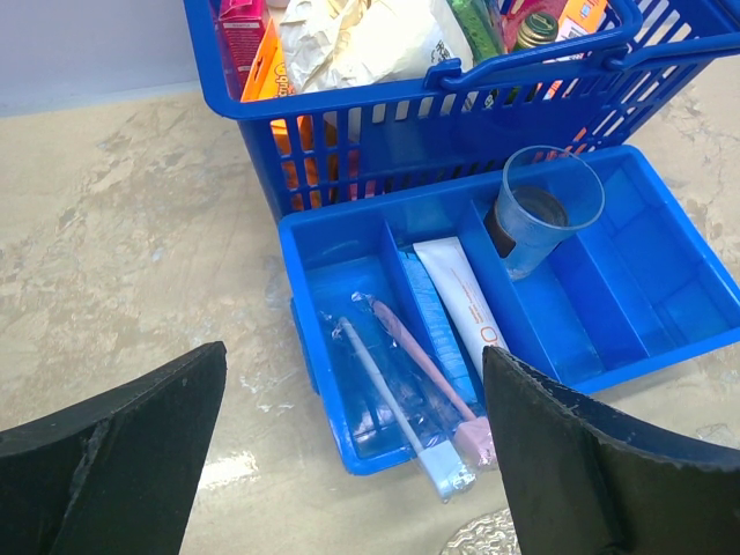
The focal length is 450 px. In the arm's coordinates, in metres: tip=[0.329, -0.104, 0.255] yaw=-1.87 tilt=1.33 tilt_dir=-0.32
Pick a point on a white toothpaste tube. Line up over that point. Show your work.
White toothpaste tube: at (443, 257)
Spot straight below the gripper: (344, 435)
Offset right in the image: about 0.090 m
Offset up in the image: about 0.173 m
Image right, in the arm's axes = (cos(yaw), sin(yaw)) = (cos(-1.87), sin(-1.87)) = (-0.295, -0.956)
Image up, in the arm's axes = (-sin(yaw), cos(yaw)) = (0.956, -0.295)
Move = offset right * image right + offset up * image up = 0.090 * (-0.295, -0.956) + 0.173 * (0.956, -0.295) = (0.139, -0.137) m
New position = tip + move = (0.329, -0.104) + (0.139, -0.137) = (0.468, -0.241) m
Distance to move = sqrt(0.139^2 + (-0.137)^2) = 0.195 m
Lined up to begin with (within 0.02 m)? 0.195 >= 0.02, so no
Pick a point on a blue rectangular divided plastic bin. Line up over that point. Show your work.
Blue rectangular divided plastic bin: at (633, 297)
Spot straight below the gripper: (344, 435)
Offset right in the image: about 0.285 m
Offset up in the image: about 0.145 m
Image right, in the arm's axes = (cos(yaw), sin(yaw)) = (cos(-1.87), sin(-1.87)) = (-0.295, -0.956)
Image up, in the arm's axes = (-sin(yaw), cos(yaw)) = (0.956, -0.295)
Move = offset right * image right + offset up * image up = 0.285 * (-0.295, -0.956) + 0.145 * (0.956, -0.295) = (0.055, -0.315) m
New position = tip + move = (0.329, -0.104) + (0.055, -0.315) = (0.384, -0.419) m
Distance to move = sqrt(0.055^2 + (-0.315)^2) = 0.320 m
Lined up to begin with (within 0.02 m)? 0.320 >= 0.02, so no
